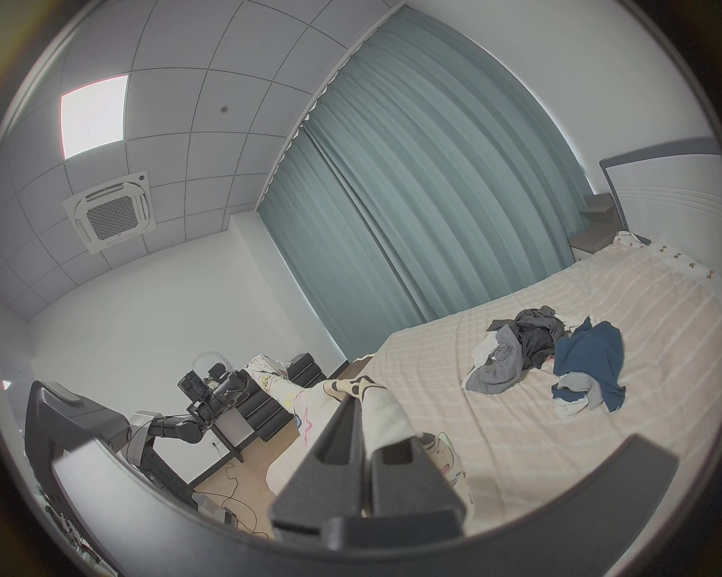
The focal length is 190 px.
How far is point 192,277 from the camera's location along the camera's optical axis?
225.4cm

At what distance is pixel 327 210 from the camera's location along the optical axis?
81.06 inches

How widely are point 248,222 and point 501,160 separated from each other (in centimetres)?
324.6

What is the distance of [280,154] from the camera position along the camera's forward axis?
2093 mm

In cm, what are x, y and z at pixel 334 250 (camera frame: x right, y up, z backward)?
(-29.2, 44.1, -221.3)

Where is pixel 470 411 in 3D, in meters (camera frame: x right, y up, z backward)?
(0.384, -0.424, -0.548)

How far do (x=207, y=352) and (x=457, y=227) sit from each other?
10.221 feet

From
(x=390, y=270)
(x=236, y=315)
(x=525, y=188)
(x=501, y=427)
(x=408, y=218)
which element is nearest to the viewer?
(x=501, y=427)

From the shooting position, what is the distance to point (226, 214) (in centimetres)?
249.0

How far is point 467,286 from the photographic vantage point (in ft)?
4.938

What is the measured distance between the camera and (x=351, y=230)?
6.481 ft

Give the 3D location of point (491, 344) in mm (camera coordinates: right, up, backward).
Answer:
(545, -232, -695)

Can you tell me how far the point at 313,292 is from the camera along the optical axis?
2.756m

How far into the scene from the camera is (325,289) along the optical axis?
2.578 metres

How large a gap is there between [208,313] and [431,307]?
2806 mm

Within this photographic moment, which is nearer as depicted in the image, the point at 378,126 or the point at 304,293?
the point at 378,126

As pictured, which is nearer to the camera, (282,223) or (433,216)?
(433,216)

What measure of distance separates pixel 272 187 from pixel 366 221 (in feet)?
5.633

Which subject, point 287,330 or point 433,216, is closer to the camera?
point 433,216

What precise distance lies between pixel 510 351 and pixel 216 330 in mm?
3013

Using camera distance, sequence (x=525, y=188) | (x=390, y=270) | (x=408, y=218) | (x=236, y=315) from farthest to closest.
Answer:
(x=236, y=315) → (x=390, y=270) → (x=408, y=218) → (x=525, y=188)

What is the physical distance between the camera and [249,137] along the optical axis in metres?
1.586

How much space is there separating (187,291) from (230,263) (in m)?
0.789
